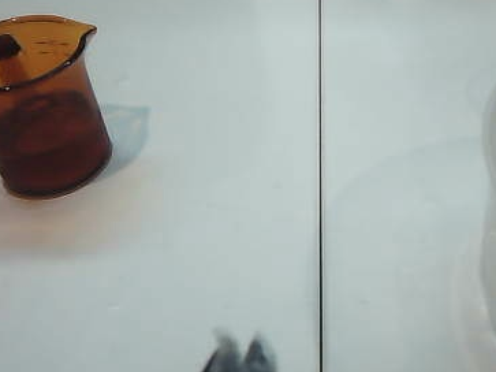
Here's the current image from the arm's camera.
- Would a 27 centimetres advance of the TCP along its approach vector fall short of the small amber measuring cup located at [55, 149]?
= No.
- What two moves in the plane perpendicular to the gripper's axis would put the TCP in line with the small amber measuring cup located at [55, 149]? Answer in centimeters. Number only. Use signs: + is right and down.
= [-10.1, 7.3]
